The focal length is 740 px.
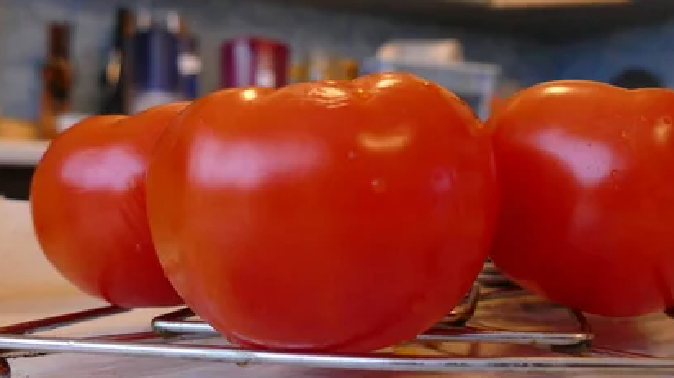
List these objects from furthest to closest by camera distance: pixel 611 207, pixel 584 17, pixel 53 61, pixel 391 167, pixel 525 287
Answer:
pixel 584 17, pixel 53 61, pixel 525 287, pixel 611 207, pixel 391 167

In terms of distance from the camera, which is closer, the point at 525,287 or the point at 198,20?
the point at 525,287

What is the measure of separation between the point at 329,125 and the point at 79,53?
2024 mm

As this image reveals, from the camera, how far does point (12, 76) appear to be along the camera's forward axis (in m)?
2.01

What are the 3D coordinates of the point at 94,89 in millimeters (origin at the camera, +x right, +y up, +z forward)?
(-677, 281, 2111)

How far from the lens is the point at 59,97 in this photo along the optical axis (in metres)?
1.98

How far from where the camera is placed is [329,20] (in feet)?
7.95

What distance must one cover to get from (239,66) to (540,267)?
1925mm

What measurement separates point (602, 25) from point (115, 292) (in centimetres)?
257

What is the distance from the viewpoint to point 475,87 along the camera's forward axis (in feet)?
7.50

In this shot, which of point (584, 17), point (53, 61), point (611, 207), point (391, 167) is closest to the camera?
point (391, 167)

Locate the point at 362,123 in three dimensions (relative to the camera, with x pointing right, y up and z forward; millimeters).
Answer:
(8, 20, 229)

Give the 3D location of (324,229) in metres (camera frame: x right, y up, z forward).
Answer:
(0.00, -0.01, 0.22)

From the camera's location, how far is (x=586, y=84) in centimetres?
29

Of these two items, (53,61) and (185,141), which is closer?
(185,141)

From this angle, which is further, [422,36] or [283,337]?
[422,36]

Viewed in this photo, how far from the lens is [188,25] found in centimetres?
220

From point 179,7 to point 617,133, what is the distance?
81.8 inches

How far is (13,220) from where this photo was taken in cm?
46

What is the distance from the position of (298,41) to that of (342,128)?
2204 mm

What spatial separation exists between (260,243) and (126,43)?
1888 mm

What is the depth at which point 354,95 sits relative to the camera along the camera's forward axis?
0.24m

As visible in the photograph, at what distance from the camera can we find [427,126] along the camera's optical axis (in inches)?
9.2
